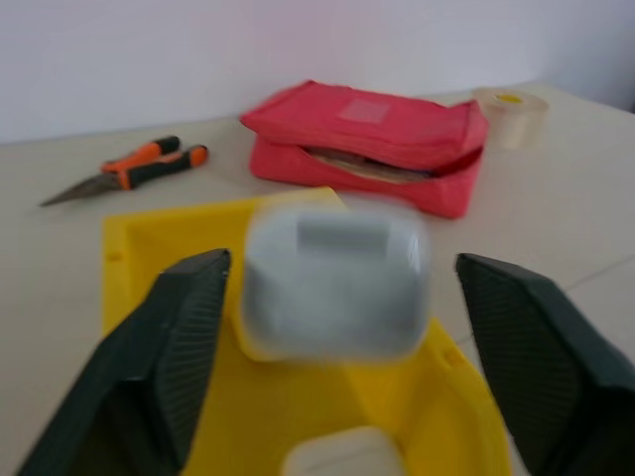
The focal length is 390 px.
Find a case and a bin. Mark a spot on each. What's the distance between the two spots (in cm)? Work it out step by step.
Case: at (332, 277), depth ~ 9.3 cm
Bin: at (129, 257), depth ~ 20.2 cm
Gap in the image plane ~ 10.1 cm
Depth gap = 20.2 - 9.3 = 10.9 cm
Total distance = sqrt(gap in the image plane**2 + depth gap**2) = sqrt(10.1**2 + 10.9**2) = 14.9 cm
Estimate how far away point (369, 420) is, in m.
0.22
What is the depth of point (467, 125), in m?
0.38
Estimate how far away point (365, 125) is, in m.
0.40
